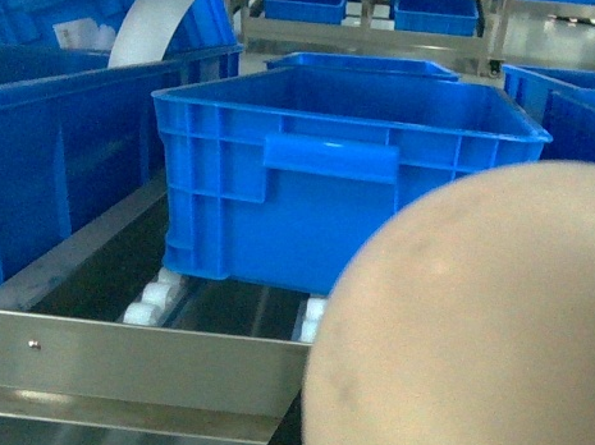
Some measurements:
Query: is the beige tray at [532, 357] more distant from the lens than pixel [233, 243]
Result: no
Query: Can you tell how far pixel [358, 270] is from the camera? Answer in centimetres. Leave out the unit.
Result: 9.0
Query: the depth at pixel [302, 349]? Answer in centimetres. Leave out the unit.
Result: 36.7
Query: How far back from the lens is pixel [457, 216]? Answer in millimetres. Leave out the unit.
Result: 81
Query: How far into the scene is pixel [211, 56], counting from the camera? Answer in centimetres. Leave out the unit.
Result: 92.0
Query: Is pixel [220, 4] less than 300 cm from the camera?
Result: yes
